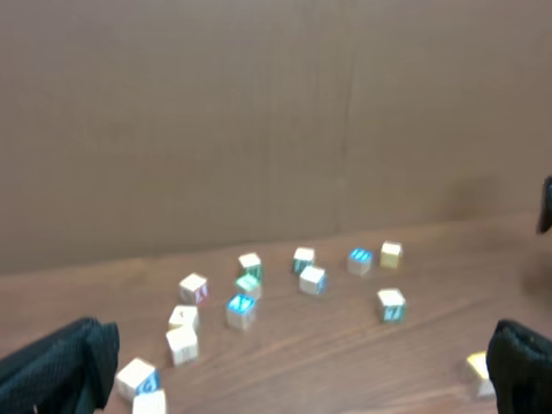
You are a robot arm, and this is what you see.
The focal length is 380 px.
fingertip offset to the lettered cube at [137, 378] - left: 16 cm / down: 27 cm / forward: 21 cm
